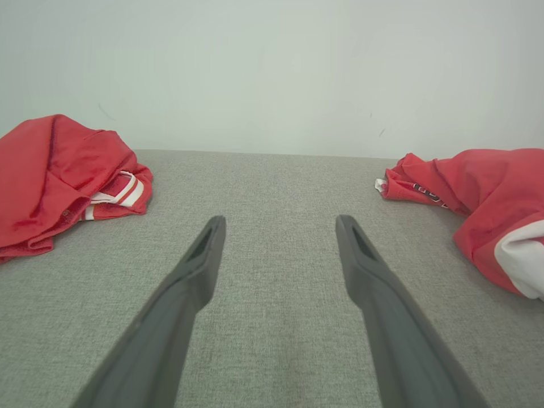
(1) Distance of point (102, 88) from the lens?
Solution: about 22.1 inches
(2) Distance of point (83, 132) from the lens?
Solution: about 12.0 inches
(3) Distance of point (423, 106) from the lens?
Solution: about 23.1 inches
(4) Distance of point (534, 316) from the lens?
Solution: about 7.8 inches
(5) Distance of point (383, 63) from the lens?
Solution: about 21.5 inches
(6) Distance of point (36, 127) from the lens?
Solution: about 11.5 inches
